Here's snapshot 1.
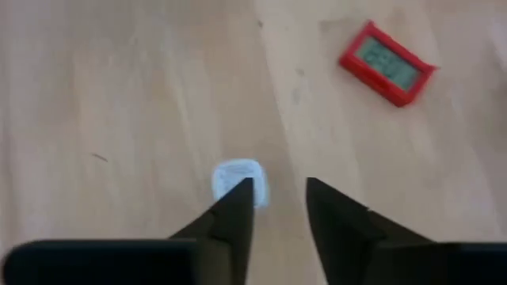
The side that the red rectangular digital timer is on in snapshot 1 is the right.
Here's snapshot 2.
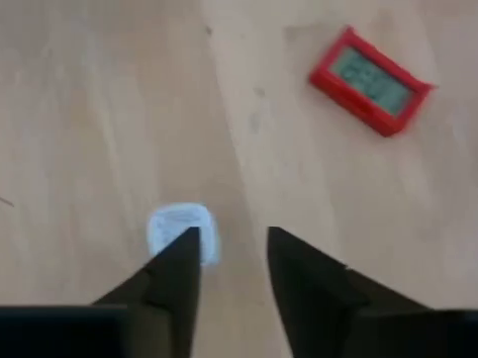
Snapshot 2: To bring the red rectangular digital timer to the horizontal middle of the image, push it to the left.
